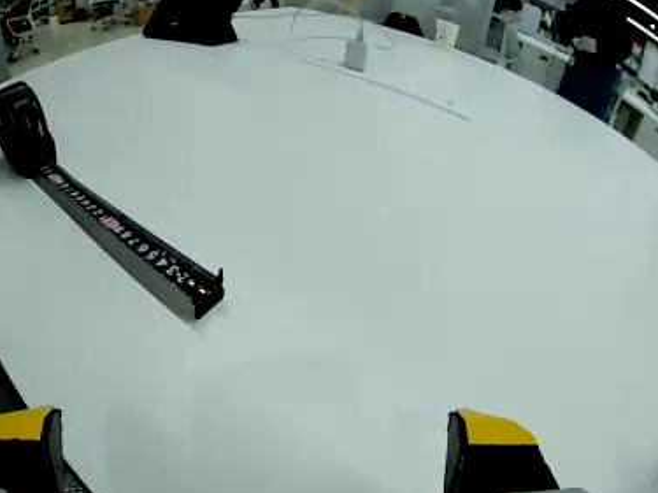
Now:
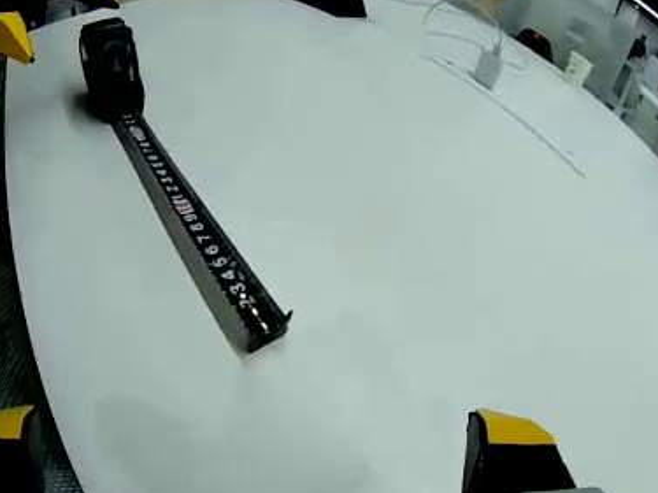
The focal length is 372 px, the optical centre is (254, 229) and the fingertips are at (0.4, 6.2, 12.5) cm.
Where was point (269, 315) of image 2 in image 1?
[204, 281]
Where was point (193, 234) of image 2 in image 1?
[124, 240]
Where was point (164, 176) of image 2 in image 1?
[88, 205]
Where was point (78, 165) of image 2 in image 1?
[8, 216]
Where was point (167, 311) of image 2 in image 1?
[117, 307]
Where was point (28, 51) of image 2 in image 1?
out of view
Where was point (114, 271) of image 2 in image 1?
[63, 288]
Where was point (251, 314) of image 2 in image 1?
[190, 286]
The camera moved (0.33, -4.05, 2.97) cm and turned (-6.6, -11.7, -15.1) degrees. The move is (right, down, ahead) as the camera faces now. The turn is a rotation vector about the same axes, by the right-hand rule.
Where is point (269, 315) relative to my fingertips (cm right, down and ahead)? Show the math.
Match in image 1: (204, 281)
Lens distortion: small
Corrected for the turn = (204, 281) rotated by (6.6, 11.7, 15.1) degrees = (274, 233)
Disparity in y = 233 - 315 = -82 px
Pixels from centre = 233 - 229 = 4 px
Depth = (focal length × move down - pixels from centre × move ahead) / disparity = (372 × (-4.05) - 4 × 2.97) / (-82) = (-1506.6 - 11.88) / (-82) = -1518.48 / (-82) = 18.5 cm
Right of the camera = (x - centre x) × depth / focal length = (269 - 254) × 18.5 / 372 = 0.7 cm
Down from the camera = (y - centre y) × depth / focal length = (315 - 229) × 18.5 / 372 = 4.3 cm
From the fingertips = (right, down, depth) - fingertips = (0.7, 4.3, 18.5) - (0.4, 6.2, 12.5) = (0.3, -1.9, 6.0) cm
If I closed now, would that point be between the fingertips? no
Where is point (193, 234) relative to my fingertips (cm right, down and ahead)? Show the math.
Match in image 1: (124, 240)
Lens distortion: small
Corrected for the turn = (124, 240) rotated by (6.6, 11.7, 15.1) degrees = (210, 175)
Disparity in y = 175 - 234 = -59 px
Pixels from centre = 175 - 229 = -54 px
Depth = (focal length × move down - pixels from centre × move ahead) / disparity = (372 × (-4.05) - (-54) × 2.97) / (-59) = (-1506.6 - (-160.38)) / (-59) = -1346.22 / (-59) = 22.8 cm
Right of the camera = (x - centre x) × depth / focal length = (193 - 254) × 22.8 / 372 = -3.7 cm
Down from the camera = (y - centre y) × depth / focal length = (234 - 229) × 22.8 / 372 = 0.3 cm
From the fingertips = (right, down, depth) - fingertips = (-3.7, 0.3, 22.8) - (0.4, 6.2, 12.5) = (-4.1, -5.9, 10.3) cm
If I closed now, would that point be between the fingertips? no
